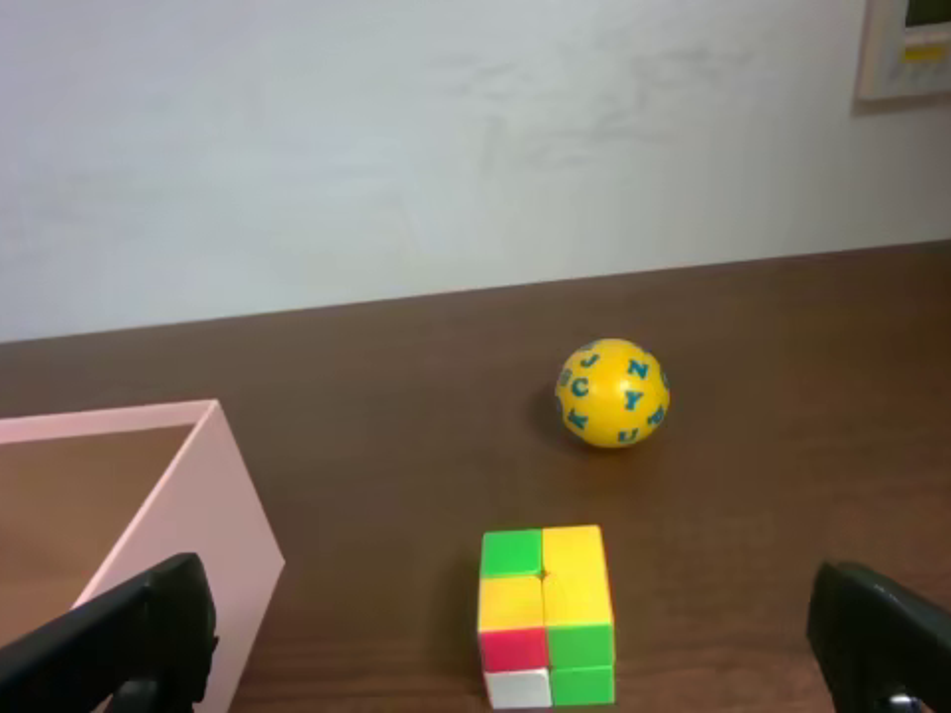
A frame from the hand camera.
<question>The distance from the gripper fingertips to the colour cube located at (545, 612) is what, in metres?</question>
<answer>0.151</answer>
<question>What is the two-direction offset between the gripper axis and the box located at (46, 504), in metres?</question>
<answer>0.231 left, 0.123 down</answer>
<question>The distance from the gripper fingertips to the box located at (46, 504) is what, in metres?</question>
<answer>0.316</answer>
